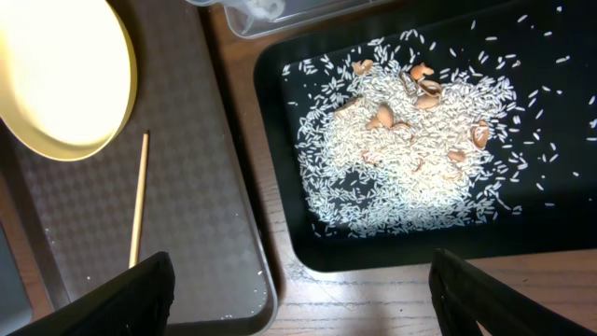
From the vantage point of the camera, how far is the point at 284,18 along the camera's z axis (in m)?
0.255

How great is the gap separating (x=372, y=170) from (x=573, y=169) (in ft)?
0.487

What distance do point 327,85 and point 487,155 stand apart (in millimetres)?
140

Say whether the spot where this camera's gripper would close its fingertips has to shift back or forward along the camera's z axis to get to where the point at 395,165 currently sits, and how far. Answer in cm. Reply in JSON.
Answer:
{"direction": "forward", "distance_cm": 16.2}

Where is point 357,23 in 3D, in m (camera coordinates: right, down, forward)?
(0.048, -0.110, 0.232)

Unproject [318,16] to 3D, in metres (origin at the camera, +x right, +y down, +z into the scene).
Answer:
(0.019, -0.124, 0.249)

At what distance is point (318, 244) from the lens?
285 mm

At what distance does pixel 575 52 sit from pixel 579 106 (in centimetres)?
3.9

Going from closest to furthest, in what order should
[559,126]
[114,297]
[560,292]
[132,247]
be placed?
[114,297] < [559,126] < [560,292] < [132,247]

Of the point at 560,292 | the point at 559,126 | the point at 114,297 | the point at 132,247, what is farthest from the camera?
the point at 132,247

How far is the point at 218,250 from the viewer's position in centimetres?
31.6

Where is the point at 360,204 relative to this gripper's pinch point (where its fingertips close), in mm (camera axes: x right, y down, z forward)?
(58, -1, 177)

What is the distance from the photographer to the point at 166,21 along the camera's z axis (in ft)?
0.929

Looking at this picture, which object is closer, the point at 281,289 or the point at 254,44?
the point at 254,44

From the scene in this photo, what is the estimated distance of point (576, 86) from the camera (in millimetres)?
218

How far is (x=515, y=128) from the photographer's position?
0.232 metres

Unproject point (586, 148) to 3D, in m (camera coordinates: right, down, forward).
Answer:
(0.216, -0.013, 0.224)

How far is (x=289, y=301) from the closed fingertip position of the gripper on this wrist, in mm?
237

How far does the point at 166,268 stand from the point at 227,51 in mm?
232

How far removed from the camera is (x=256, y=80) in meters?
0.247

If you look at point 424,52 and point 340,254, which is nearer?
point 424,52

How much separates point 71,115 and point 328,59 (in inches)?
11.21

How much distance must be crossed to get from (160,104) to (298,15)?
0.159 meters

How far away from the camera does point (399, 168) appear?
0.256 m

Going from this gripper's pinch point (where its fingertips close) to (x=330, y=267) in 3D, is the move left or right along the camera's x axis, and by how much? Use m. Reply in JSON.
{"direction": "right", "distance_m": 0.030}

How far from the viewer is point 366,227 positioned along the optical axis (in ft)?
0.900
